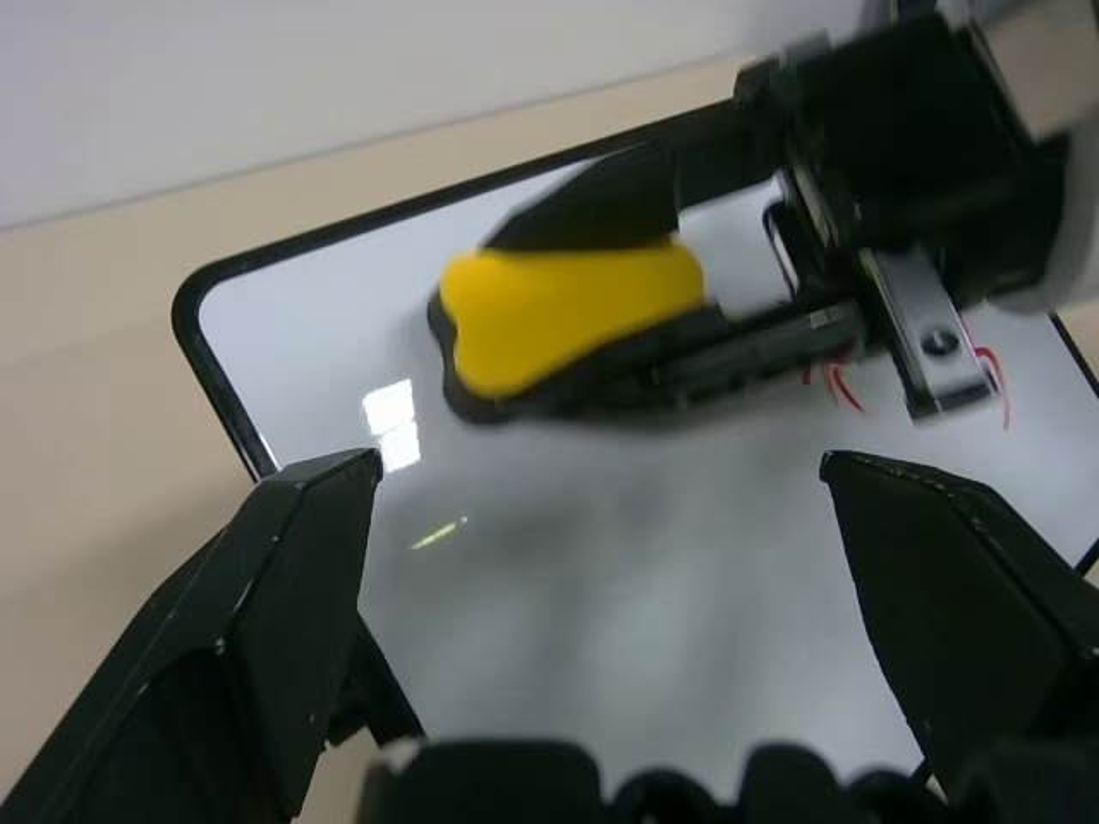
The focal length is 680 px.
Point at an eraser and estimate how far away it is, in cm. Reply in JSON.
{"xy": [567, 309], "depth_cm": 13.8}
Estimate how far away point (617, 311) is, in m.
0.140
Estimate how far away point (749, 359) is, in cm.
13.5
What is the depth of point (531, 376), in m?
0.133
